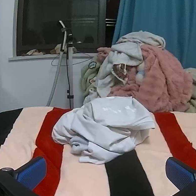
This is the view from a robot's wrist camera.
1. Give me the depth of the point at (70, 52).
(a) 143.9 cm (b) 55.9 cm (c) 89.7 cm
(a)
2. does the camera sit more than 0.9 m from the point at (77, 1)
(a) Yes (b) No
(a)
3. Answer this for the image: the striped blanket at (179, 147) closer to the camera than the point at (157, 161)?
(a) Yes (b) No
(b)
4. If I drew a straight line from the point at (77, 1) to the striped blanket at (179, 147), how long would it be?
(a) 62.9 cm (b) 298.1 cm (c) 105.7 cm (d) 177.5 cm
(d)
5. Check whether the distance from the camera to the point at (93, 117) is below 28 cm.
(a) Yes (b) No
(b)
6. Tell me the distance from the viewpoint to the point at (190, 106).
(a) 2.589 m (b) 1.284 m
(b)
